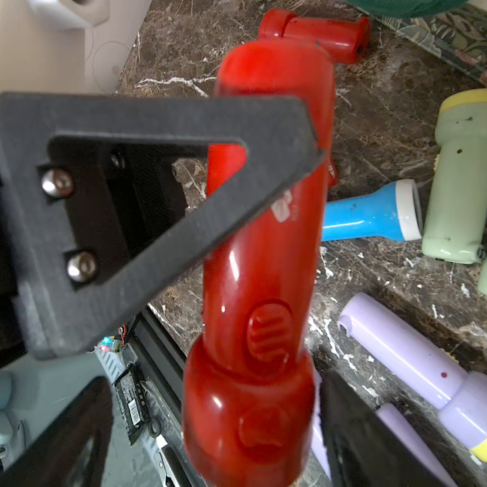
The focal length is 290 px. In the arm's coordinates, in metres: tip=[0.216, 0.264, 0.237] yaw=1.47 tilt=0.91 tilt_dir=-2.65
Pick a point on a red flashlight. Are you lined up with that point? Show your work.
Red flashlight: pixel (260, 259)
Going straight down, the gripper lands at: (216, 390)
Offset right in the picture ≈ 0.025 m
Offset up in the picture ≈ 0.037 m
Picture right, in the arm's axes = (cos(yaw), sin(yaw)) = (cos(1.47), sin(1.47)) = (0.101, 0.995)
Picture up, in the arm's axes = (-sin(yaw), cos(yaw)) = (-0.995, 0.101)
Move = offset right × picture right + offset up × picture up = 0.025 × (0.101, 0.995) + 0.037 × (-0.995, 0.101) = (-0.034, 0.029) m
Target = tip + move = (0.216, 0.264) + (-0.034, 0.029) = (0.182, 0.293) m
Length of the move = √((-0.034)² + 0.029²) = 0.045 m
Lined up (within 0.02 m)? 0.045 ≥ 0.02, so no
